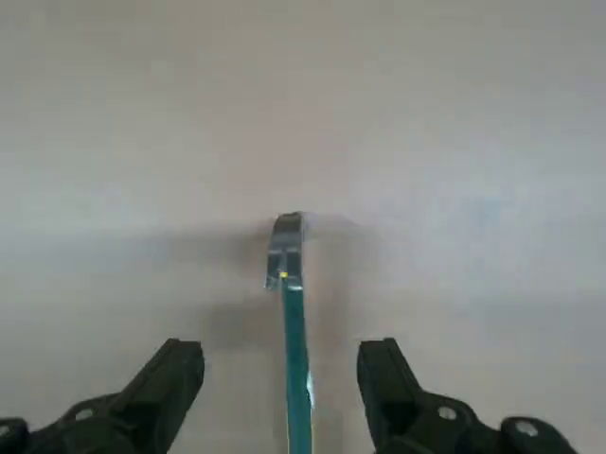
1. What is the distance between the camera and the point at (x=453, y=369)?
12.5 inches
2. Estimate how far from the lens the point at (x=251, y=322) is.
13.0 inches
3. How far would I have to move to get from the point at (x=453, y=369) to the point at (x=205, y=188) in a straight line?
10.7 inches
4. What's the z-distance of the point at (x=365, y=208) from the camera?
12.8 inches
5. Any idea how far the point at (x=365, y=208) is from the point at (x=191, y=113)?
7.1 inches
